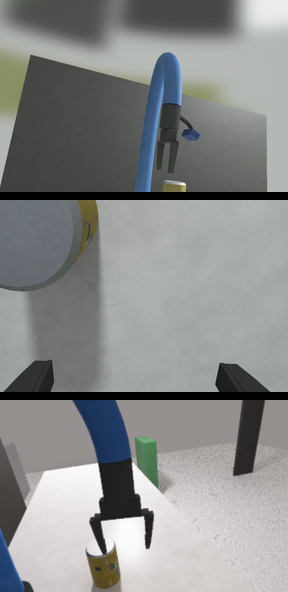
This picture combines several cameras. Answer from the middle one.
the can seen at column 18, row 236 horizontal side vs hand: left
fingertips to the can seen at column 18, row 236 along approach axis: 3 cm
